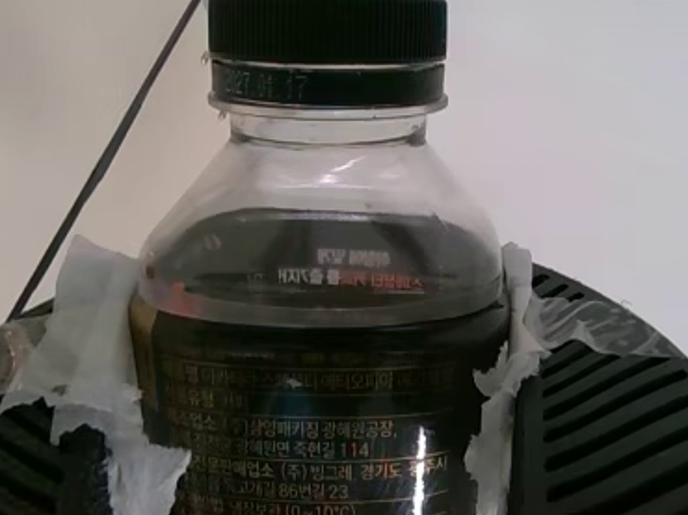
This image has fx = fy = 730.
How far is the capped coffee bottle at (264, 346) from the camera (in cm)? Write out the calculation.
Physical size ~ 5.1 cm
Edge pixels: (132, 346), (501, 346)
Size in pixels = 501 - 132 = 369 px
Depth = focal length * physical size / size in pixels = 730 * 5.1 / 369 = 10.1 cm
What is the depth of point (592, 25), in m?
0.501
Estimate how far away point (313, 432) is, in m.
0.094
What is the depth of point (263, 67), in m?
0.098
